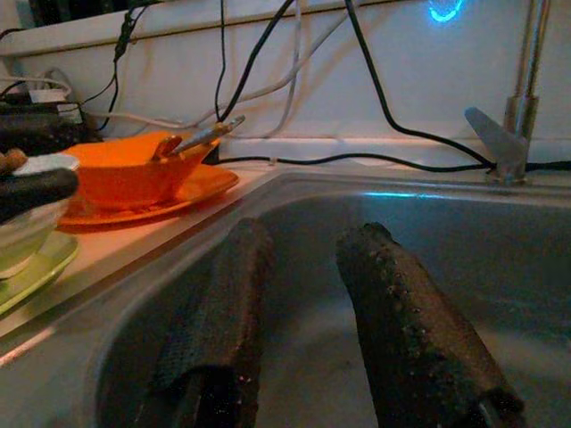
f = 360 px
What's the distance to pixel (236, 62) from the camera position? 50.9 centimeters
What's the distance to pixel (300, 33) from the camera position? 45.4 centimeters
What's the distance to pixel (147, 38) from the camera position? 56.9 centimeters
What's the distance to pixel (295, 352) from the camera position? 38.6 centimeters
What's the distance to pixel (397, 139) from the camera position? 46.1 centimeters
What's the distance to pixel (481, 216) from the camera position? 36.3 centimeters
